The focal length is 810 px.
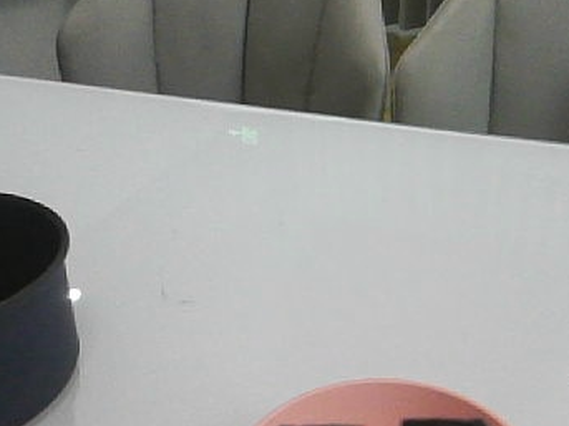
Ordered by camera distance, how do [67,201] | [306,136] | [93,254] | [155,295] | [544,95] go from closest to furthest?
1. [155,295]
2. [93,254]
3. [67,201]
4. [306,136]
5. [544,95]

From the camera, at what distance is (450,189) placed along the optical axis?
742mm

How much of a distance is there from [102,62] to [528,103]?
602 millimetres

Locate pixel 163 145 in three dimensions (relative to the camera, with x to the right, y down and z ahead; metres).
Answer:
(-0.122, -0.068, 0.854)

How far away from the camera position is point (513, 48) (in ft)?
3.552

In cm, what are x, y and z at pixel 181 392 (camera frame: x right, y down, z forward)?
(-6.1, 10.7, 49.0)

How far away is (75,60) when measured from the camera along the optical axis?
120.1 centimetres

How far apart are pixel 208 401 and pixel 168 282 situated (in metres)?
0.142

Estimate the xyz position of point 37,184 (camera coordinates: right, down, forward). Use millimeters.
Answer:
(-222, -24, 771)

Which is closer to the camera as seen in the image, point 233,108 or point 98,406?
point 98,406

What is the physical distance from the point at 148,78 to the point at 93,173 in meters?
0.488

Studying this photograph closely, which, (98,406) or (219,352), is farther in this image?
(219,352)

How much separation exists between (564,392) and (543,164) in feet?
1.171

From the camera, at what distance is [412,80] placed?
1.060 m

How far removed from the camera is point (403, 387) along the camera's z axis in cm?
40.0

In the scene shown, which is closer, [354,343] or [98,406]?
[98,406]

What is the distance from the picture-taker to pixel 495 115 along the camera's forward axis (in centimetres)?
110.3

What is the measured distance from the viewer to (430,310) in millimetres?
563

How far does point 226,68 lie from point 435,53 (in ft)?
1.115

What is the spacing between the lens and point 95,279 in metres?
0.611

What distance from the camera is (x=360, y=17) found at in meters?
1.101

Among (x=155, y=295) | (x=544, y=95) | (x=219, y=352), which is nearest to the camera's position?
(x=219, y=352)

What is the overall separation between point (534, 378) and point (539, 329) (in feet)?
0.189
